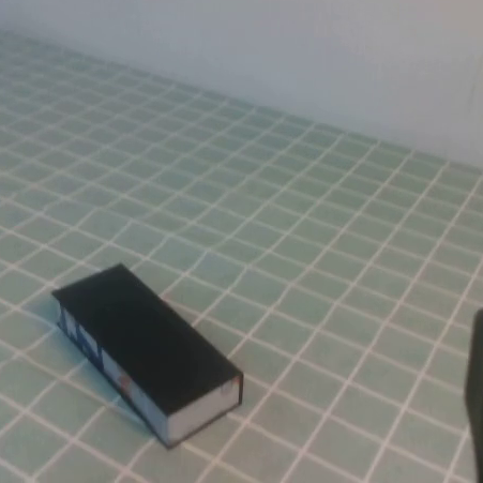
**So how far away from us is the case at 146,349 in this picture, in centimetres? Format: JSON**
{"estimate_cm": 51.1}

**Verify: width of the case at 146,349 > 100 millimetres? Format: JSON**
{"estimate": false}

